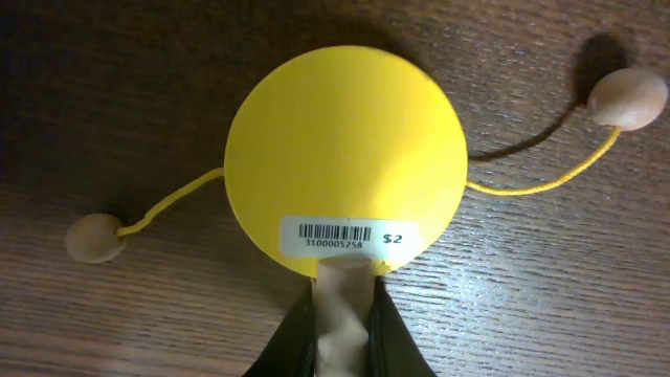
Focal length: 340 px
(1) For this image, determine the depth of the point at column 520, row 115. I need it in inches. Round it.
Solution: 3in
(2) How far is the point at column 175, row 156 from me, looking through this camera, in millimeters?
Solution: 79mm
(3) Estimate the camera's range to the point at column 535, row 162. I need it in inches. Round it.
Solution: 3in
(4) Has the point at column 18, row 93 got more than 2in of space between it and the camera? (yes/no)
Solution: yes
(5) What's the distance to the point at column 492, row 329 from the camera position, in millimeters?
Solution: 101mm
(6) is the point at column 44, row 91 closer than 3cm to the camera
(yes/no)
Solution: no
